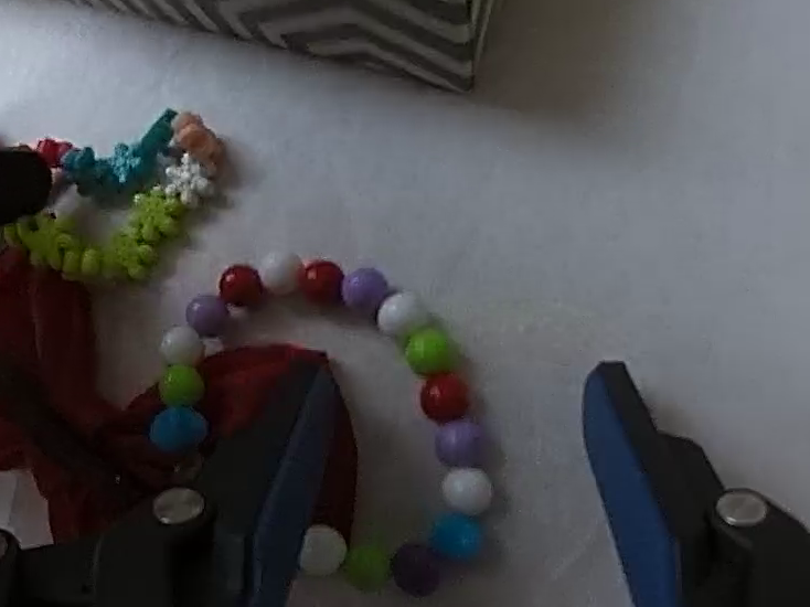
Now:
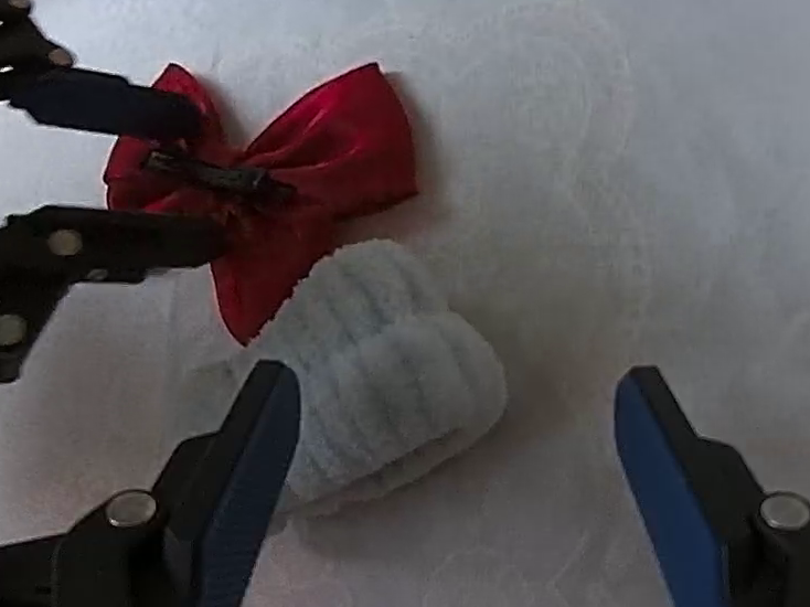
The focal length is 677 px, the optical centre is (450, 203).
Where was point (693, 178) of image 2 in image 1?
out of view
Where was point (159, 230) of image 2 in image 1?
moved
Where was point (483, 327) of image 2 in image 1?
out of view
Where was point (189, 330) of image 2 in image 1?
hidden
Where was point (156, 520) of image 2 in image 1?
on the gripper
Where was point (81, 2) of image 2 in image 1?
out of view
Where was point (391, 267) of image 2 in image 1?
out of view
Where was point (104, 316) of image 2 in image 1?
out of view
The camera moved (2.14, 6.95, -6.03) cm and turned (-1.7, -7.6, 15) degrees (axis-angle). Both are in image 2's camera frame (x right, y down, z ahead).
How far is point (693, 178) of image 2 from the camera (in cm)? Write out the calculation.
In image 1: out of view, so can't triangulate
Depth by eye ≈ 16.3 cm
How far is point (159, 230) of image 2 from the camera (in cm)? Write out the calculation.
In image 1: it moved, so can't triangulate
Depth by eye ≈ 16.3 cm
